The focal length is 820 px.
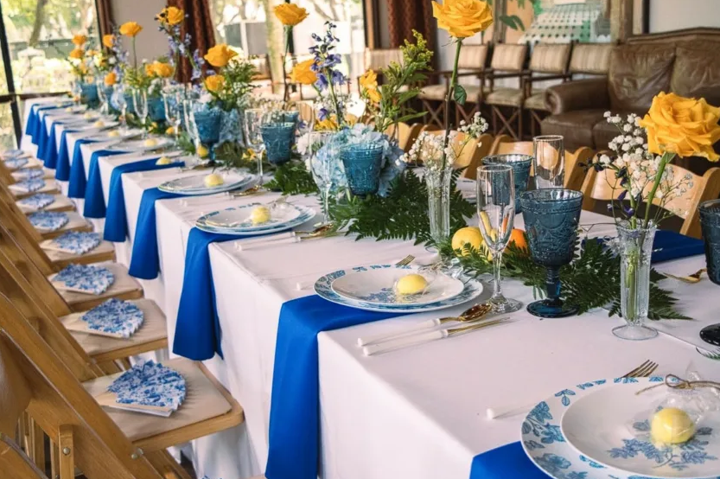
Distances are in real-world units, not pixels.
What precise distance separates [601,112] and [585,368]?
5.39m

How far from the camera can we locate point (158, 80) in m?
4.34

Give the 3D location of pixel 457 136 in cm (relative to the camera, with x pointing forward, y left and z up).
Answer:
(308, -37, 39)

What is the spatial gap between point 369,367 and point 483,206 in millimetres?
329

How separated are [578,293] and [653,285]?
0.14 m

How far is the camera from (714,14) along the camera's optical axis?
5.82m

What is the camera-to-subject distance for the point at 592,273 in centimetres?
134

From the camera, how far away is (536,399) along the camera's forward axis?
0.99m

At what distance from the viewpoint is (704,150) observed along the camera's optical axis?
1041 millimetres

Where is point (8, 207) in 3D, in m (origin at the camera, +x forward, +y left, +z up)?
(2.76, 1.17, 0.11)

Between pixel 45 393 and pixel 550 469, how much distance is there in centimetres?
82

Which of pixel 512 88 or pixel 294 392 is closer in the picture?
pixel 294 392

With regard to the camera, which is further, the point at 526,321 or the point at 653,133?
the point at 526,321

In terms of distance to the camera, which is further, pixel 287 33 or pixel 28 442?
pixel 287 33

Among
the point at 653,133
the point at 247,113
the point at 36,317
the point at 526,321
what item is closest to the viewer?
the point at 653,133

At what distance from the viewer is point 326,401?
1.26m

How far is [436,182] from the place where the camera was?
5.20ft

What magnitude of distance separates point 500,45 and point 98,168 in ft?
18.0

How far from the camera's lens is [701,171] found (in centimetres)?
506

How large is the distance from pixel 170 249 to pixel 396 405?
1405 mm

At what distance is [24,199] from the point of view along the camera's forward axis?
4382 mm

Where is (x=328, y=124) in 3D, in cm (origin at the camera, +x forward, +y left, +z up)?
(215, 8, 30)

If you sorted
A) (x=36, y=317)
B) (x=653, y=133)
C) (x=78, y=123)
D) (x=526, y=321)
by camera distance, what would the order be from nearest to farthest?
(x=653, y=133) < (x=526, y=321) < (x=36, y=317) < (x=78, y=123)
